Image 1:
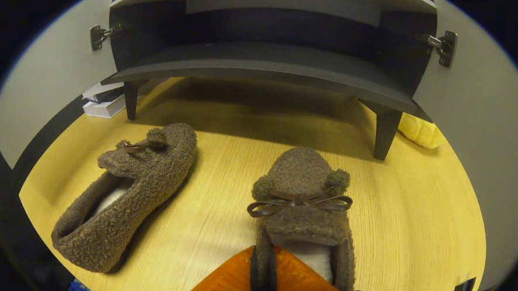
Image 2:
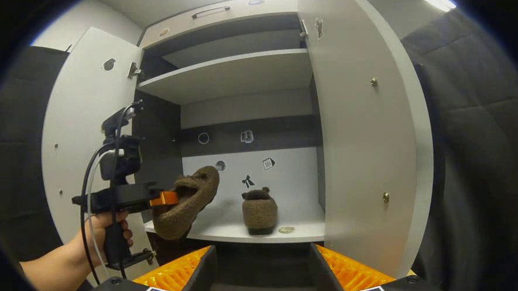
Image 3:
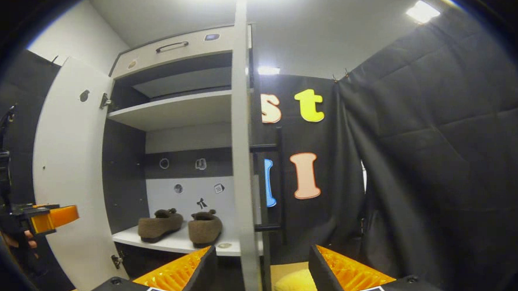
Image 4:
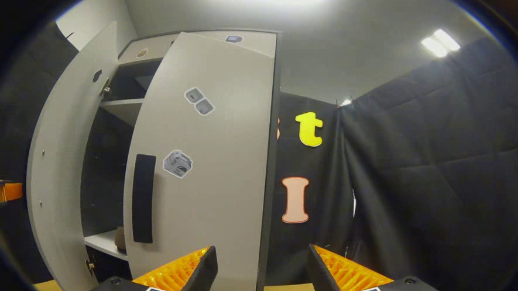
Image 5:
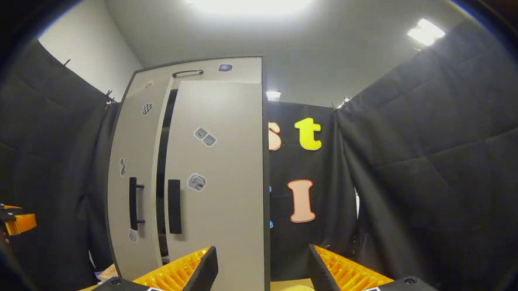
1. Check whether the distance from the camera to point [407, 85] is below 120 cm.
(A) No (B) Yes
(B)
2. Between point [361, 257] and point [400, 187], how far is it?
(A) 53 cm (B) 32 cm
(A)
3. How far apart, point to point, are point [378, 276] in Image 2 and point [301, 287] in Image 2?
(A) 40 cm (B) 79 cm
(A)
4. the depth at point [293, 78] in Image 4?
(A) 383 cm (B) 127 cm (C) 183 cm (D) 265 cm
(B)
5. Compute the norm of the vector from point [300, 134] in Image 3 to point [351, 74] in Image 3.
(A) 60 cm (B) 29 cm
(A)
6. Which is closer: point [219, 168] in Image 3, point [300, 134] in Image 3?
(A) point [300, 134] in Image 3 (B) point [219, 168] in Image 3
(B)
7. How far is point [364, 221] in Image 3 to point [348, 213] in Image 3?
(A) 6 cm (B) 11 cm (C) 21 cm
(B)
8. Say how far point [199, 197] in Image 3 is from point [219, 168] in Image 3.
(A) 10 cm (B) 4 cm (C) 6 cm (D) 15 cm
(D)
